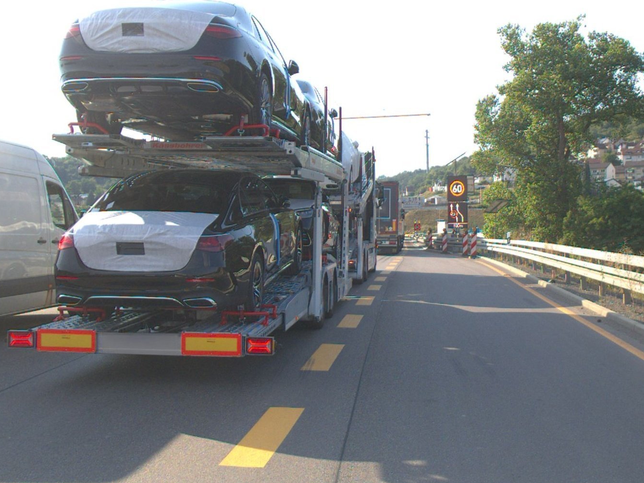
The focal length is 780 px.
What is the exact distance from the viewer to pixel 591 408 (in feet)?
20.8

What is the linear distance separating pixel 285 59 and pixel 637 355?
5.31 meters

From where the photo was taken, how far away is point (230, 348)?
22.9 feet

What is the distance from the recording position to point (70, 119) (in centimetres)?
771

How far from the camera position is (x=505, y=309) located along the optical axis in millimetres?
13807

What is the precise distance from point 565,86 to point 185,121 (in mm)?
72781

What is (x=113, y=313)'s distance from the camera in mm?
8609

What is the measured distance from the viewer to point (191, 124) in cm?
881

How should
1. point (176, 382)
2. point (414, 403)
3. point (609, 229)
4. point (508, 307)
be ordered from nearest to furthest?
point (414, 403) < point (176, 382) < point (508, 307) < point (609, 229)

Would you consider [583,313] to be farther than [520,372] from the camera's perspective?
Yes

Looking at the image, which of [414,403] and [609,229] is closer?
[414,403]

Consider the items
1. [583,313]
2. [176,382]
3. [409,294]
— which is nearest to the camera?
[176,382]

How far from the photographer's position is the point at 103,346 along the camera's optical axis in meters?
7.09

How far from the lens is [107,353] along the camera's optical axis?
714cm

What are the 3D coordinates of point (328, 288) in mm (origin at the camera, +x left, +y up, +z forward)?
(-103, -686, 11843)

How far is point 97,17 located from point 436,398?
4.32 metres

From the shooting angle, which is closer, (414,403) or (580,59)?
(414,403)

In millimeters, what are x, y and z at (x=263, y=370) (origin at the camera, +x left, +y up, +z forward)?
(599, -1260, 8038)

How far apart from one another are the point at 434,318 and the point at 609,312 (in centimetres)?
289

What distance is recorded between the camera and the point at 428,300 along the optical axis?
15462mm

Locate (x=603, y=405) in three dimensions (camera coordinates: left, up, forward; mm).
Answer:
(-2356, -1315, 6415)

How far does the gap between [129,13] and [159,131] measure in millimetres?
2622

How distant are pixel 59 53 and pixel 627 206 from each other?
75.7m
